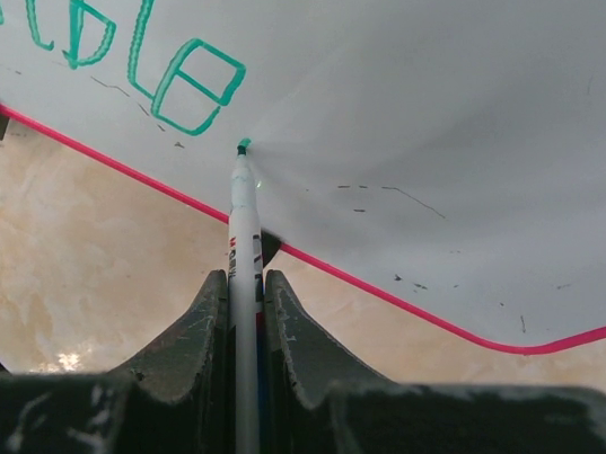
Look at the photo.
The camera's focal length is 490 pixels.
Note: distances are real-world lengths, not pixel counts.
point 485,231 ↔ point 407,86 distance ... 6.7 centimeters
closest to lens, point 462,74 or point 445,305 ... point 462,74
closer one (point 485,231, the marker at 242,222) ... the marker at 242,222
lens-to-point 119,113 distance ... 18.9 centimeters
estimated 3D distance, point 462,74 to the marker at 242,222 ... 7.4 centimeters
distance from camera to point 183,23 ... 14.2 centimeters
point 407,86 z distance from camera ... 13.8 centimeters
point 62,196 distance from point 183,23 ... 15.8 centimeters
